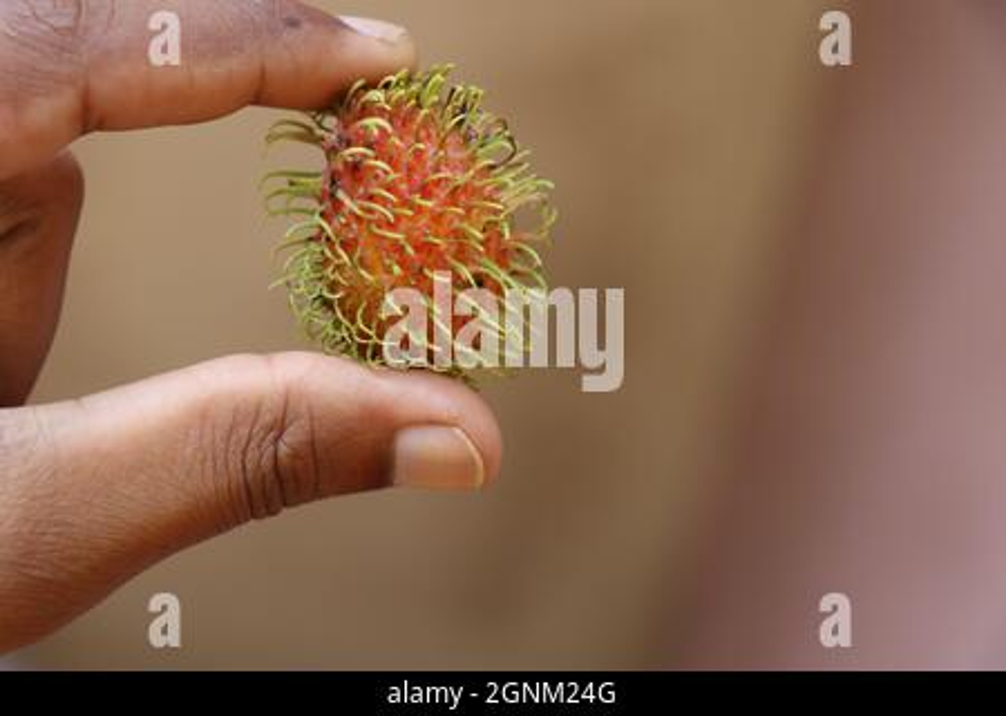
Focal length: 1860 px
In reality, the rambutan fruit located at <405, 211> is 42 mm wide.
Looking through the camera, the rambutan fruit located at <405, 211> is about 283 mm away.
